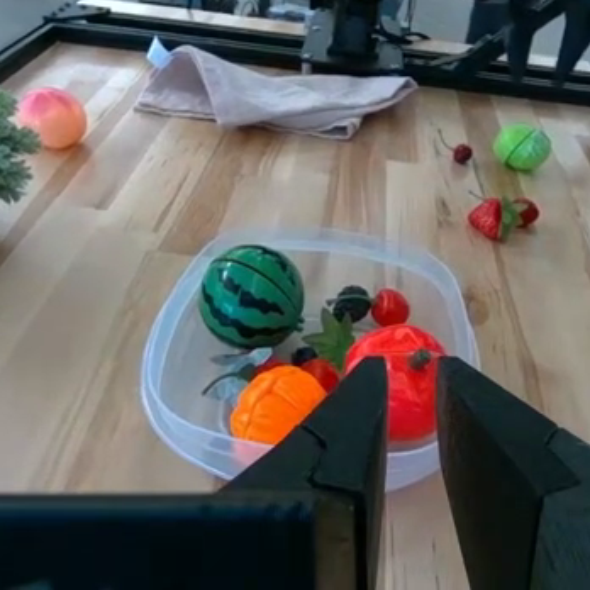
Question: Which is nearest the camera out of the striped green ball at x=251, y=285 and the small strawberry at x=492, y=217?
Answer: The striped green ball.

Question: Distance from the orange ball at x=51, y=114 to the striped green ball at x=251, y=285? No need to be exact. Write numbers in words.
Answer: Thirty-one centimetres.

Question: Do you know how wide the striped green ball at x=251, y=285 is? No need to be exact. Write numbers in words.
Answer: Six centimetres.

